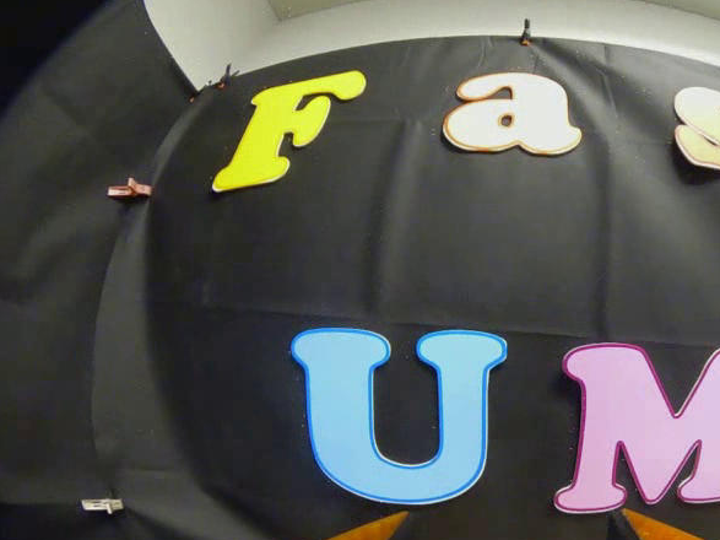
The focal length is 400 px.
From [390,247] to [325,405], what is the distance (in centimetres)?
28.4

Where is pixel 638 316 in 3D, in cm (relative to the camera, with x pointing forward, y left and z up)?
(44.4, -38.3, -6.3)

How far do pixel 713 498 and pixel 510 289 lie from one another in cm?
52.4

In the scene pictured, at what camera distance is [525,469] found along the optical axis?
45.3 cm

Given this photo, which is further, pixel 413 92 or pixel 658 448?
pixel 413 92

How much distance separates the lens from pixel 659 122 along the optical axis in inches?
20.47

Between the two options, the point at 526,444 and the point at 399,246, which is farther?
the point at 399,246

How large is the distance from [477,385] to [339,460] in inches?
10.11

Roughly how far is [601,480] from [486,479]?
17.5 cm

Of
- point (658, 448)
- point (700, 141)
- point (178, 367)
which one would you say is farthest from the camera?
point (178, 367)

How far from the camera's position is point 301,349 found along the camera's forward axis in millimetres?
595

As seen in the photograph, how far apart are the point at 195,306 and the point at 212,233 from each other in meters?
0.15

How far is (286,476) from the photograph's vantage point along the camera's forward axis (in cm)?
58.4

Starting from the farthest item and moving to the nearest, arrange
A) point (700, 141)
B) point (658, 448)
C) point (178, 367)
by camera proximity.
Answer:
point (178, 367), point (700, 141), point (658, 448)

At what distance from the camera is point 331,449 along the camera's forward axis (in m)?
0.55

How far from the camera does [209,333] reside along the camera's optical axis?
0.68 m

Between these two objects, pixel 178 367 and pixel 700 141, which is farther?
pixel 178 367

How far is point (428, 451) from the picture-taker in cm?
50.7

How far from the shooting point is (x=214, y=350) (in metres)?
0.67

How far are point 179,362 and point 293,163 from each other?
0.46 m

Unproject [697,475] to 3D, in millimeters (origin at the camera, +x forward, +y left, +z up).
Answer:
(344, -482, -346)

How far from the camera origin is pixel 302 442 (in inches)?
22.83

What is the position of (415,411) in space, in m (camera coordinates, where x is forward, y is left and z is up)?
(0.522, -0.070, -0.226)
